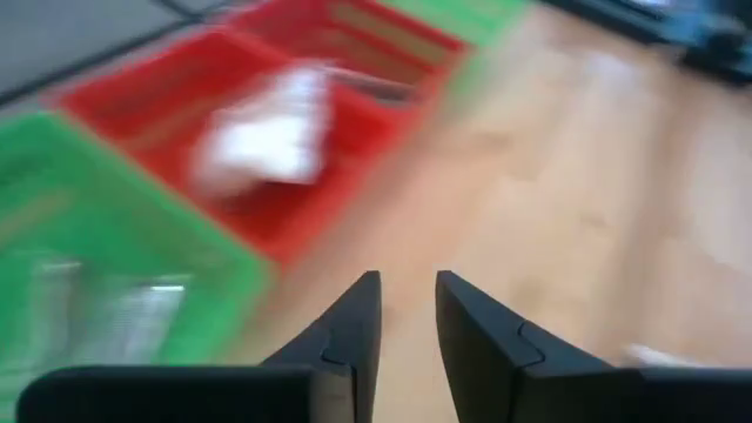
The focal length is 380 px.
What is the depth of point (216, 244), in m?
0.160
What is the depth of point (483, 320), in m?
0.074
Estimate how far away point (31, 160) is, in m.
0.191
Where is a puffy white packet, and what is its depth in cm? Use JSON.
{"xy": [262, 146], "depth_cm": 20.1}
